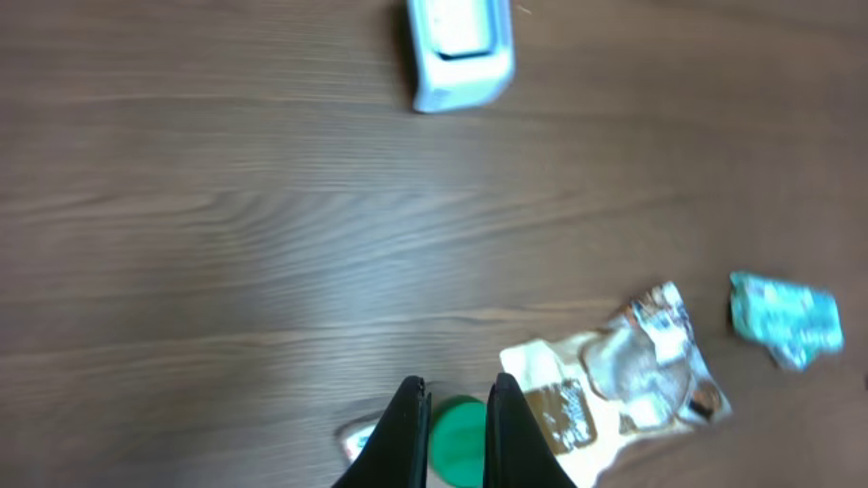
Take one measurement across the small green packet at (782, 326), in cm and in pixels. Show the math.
True size ≈ 9.9 cm
Endpoints: (776, 360), (792, 283)
Size in the image = √((792 - 776)² + (360 - 283)²) = 79 px
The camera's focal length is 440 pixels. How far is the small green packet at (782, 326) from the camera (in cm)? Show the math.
Distance from the camera = focal length × true size / size in the image = 440 × 9.9 / 79 = 55.1 cm
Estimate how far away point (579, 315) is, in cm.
48.2
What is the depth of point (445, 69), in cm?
40.1
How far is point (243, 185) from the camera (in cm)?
39.5
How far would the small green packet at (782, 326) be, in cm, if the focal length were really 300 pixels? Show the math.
Distance from the camera = focal length × true size / size in the image = 300 × 9.9 / 79 = 37.6 cm
